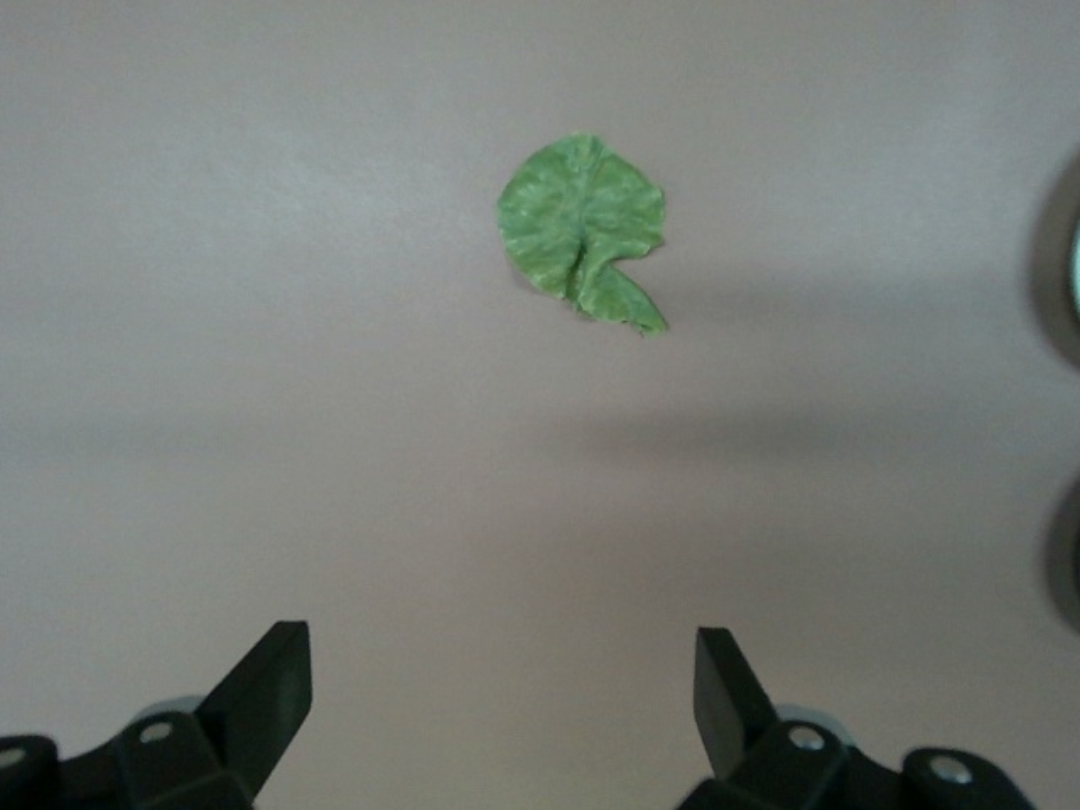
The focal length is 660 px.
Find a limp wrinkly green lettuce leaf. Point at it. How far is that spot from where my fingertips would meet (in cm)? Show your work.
Where the fingertips would meet: at (504, 659), depth: about 16.4 cm
Limp wrinkly green lettuce leaf: at (579, 210), depth: about 44.7 cm
Forward = object depth - fingertip depth = 44.7 - 16.4 = 28.3 cm
Right of the fingertips: about 3.4 cm
Down from the fingertips: about -20.1 cm
Total distance = sqrt(forward^2 + right^2 + down^2) = sqrt(28.3^2 + 3.4^2 + (-20.1)^2) = 34.9 cm
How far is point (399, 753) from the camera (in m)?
0.559
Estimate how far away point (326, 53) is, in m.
0.435
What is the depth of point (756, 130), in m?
0.444
